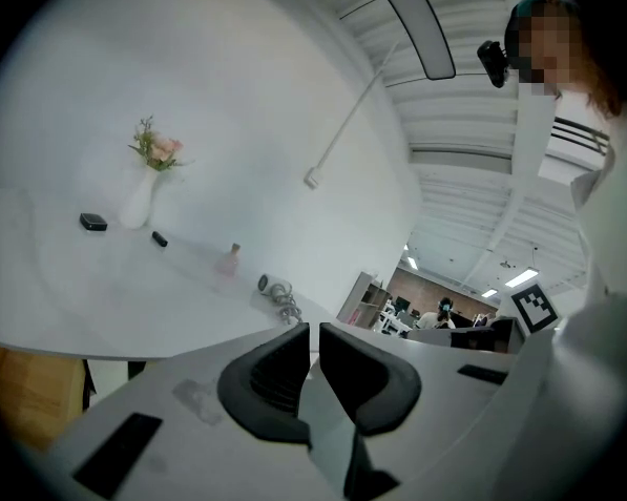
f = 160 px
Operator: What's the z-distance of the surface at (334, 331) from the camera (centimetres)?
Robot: It's roughly 9.2 centimetres from the lens.
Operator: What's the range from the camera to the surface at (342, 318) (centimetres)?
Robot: Estimated at 144.9 centimetres.
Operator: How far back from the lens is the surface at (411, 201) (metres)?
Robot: Estimated at 1.885 metres.
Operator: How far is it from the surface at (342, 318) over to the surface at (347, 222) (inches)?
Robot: It's about 36.1 inches.
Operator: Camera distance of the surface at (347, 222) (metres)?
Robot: Its depth is about 1.151 metres.
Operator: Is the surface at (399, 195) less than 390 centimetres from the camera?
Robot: yep
